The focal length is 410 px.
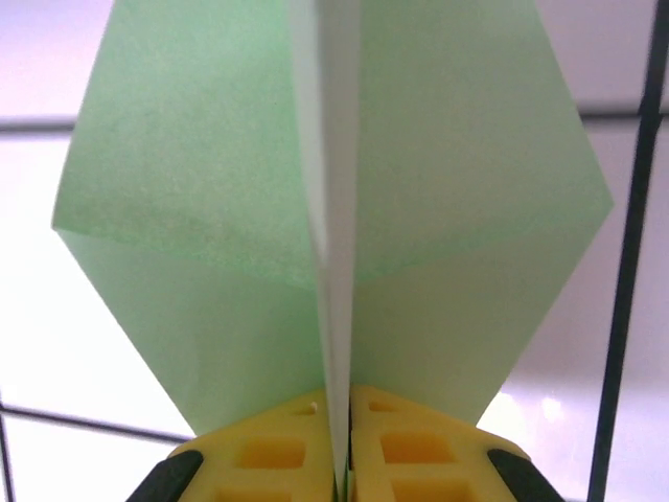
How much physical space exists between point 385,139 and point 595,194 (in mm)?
33

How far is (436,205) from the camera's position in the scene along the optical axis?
0.222ft

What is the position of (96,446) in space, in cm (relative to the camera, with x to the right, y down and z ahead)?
(-8.5, 6.8, 14.6)

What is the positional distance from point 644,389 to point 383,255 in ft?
0.267

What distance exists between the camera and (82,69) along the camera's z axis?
12.1 cm

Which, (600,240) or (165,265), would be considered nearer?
(165,265)

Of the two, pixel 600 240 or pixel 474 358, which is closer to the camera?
pixel 474 358

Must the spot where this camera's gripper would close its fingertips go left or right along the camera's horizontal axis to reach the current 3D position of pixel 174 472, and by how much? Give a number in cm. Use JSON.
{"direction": "left", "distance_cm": 2.5}

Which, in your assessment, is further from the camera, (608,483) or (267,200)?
(608,483)

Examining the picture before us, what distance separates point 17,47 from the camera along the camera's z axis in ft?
0.408

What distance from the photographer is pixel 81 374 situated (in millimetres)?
141

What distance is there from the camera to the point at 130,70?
0.063m

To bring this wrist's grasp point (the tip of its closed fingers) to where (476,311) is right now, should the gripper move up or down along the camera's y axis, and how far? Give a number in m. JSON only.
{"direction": "up", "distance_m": 0.025}

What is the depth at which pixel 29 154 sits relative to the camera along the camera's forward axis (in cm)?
13.0

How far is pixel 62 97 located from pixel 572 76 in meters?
0.140

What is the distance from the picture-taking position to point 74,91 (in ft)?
0.402

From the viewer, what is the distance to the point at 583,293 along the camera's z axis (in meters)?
0.100

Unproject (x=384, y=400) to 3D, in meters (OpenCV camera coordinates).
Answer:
(0.010, 0.028, 0.081)

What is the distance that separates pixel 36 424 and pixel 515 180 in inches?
7.04

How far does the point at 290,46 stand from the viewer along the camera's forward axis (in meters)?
0.063

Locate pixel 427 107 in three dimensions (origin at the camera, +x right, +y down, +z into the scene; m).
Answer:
(0.015, -0.024, 0.067)

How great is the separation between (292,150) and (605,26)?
0.257 feet

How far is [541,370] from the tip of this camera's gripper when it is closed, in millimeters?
53

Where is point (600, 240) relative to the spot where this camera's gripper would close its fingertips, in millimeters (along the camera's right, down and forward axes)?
(61, -38, 4)
